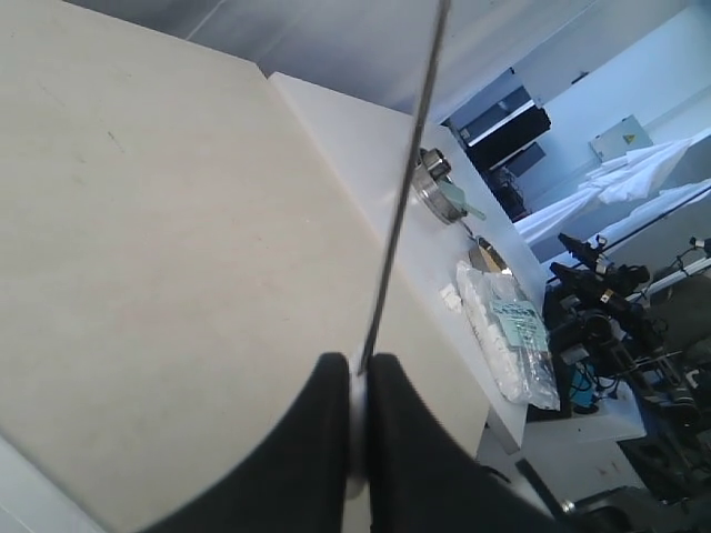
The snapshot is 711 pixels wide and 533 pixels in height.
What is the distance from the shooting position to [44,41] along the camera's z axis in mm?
526

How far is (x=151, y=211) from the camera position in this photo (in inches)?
19.76

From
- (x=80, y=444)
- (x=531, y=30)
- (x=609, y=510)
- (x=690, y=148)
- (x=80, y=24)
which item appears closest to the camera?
(x=80, y=444)

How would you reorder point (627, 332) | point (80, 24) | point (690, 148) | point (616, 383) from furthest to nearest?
1. point (690, 148)
2. point (616, 383)
3. point (627, 332)
4. point (80, 24)

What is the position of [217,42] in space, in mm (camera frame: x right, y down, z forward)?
(-249, -360, 999)

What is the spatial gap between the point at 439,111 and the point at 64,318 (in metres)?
1.959

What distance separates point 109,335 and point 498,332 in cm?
75.8

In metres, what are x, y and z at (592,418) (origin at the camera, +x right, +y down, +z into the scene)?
(0.683, 0.508, 1.586)

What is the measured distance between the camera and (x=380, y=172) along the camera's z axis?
1144 millimetres

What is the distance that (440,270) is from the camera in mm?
1079

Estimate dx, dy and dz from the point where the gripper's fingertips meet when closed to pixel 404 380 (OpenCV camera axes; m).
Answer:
(0.007, -0.007, -0.020)

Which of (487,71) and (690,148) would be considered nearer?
(487,71)

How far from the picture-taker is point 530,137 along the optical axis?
5.258 m

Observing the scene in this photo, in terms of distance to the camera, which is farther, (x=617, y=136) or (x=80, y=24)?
(x=617, y=136)

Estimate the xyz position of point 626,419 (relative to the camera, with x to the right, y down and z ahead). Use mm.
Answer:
(758, 497, 1544)

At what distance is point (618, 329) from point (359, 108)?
84.8cm

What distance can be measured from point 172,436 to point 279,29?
0.888 metres

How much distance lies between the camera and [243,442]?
1.402ft

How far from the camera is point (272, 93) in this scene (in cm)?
95.1

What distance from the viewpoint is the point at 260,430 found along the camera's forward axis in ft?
1.472

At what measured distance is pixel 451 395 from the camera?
2.579ft

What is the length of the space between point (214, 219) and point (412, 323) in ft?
1.232

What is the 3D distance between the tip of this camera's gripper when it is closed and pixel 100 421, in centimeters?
28.7

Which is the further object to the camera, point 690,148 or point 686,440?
point 690,148

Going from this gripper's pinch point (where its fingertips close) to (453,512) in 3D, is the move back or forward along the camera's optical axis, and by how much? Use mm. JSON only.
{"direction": "back", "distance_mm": 57}

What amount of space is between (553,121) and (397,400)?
5747 millimetres

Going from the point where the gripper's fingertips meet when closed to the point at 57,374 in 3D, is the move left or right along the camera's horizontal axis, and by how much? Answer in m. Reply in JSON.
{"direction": "left", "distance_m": 0.184}
